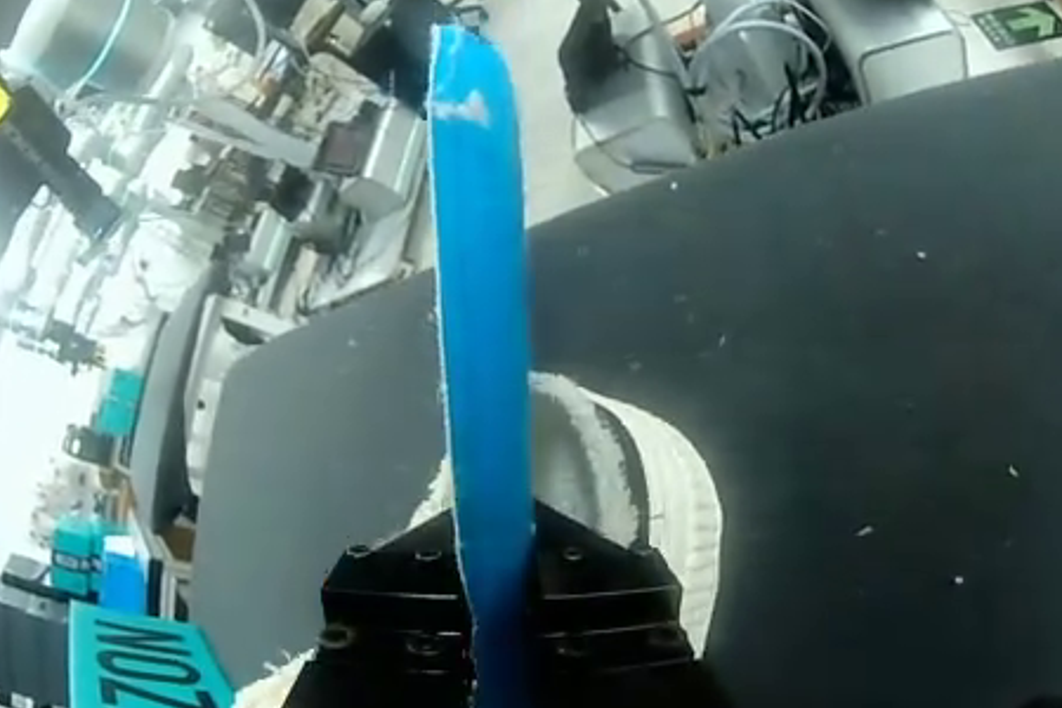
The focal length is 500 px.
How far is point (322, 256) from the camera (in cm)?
226.2
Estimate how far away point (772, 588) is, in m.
0.11
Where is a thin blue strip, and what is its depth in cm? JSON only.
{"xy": [470, 97], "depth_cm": 6.7}
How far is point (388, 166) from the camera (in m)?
1.72
